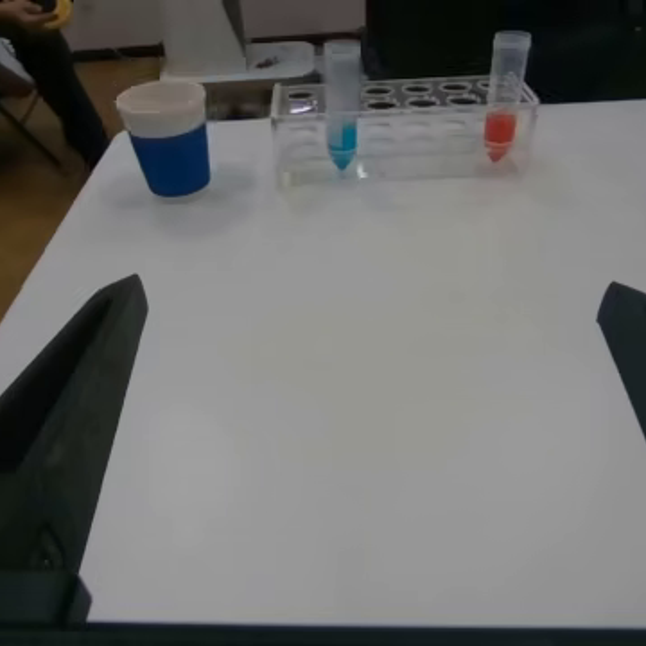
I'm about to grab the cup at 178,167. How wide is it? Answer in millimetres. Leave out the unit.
64
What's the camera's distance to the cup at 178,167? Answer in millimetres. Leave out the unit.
516
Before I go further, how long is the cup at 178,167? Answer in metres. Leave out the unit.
0.105
